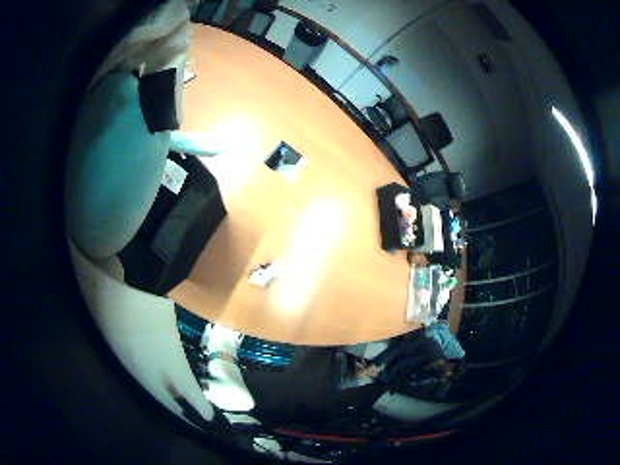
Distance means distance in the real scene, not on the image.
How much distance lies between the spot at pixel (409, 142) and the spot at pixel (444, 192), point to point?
Somewhere around 80 cm.
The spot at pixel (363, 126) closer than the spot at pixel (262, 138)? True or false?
false
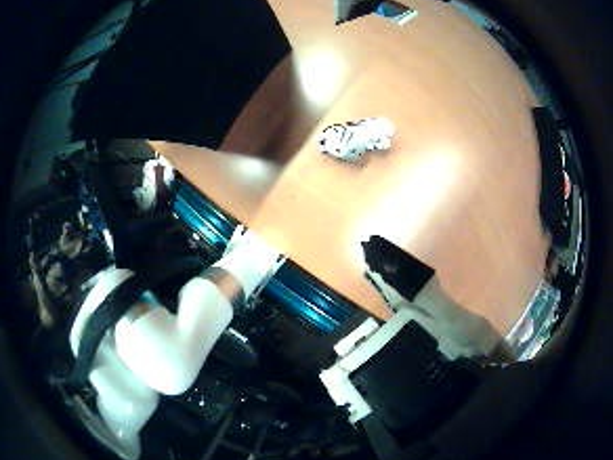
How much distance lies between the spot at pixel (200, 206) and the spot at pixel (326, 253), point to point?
Somewhere around 36 cm.
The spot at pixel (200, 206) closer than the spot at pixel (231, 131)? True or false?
false
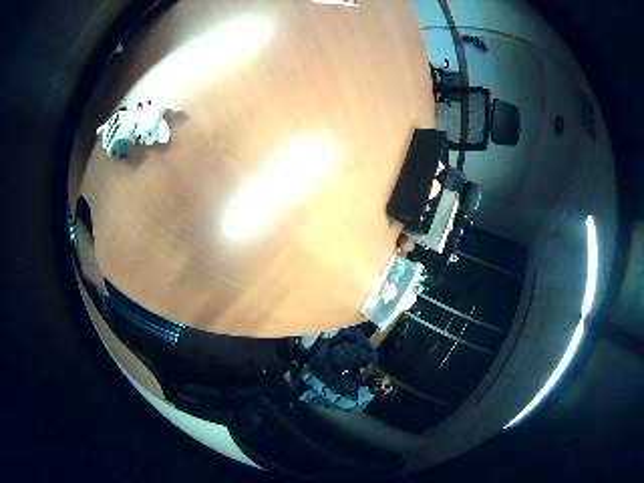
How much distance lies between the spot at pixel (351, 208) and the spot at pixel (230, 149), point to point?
Somewhere around 31 cm.
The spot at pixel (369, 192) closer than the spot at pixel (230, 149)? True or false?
false
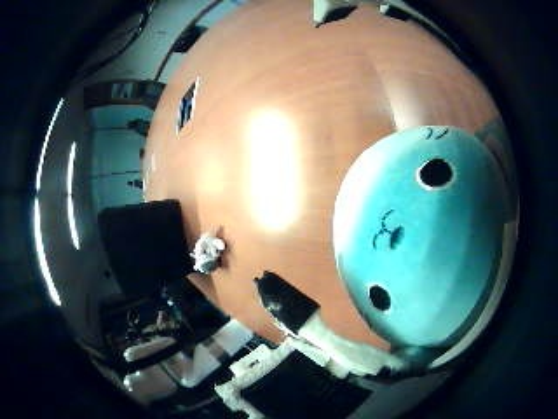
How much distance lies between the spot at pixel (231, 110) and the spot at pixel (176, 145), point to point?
Somewhere around 31 cm.
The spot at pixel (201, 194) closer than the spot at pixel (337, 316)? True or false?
false
